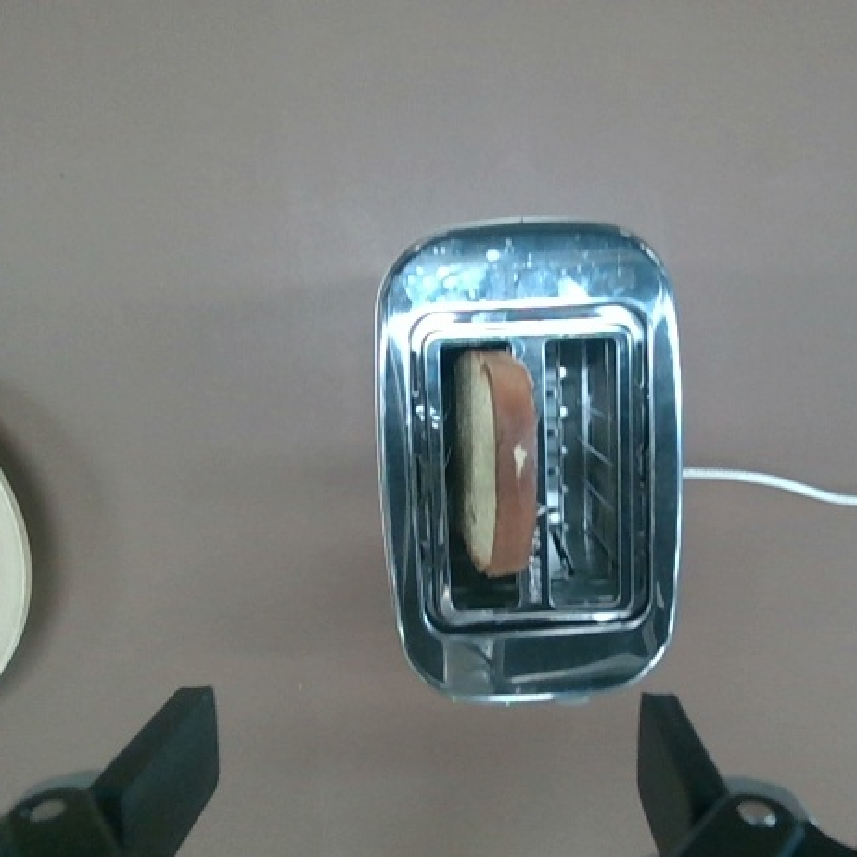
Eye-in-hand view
Operator: lateral/vertical alignment correction for the bread near (492, 384)
a. right 16 mm, up 69 mm
b. right 16 mm, down 69 mm
Robot: a
Operator: how much further does the gripper need to advance to be level with the bread near (492, 384)
a. 84 mm
b. 158 mm
Robot: b
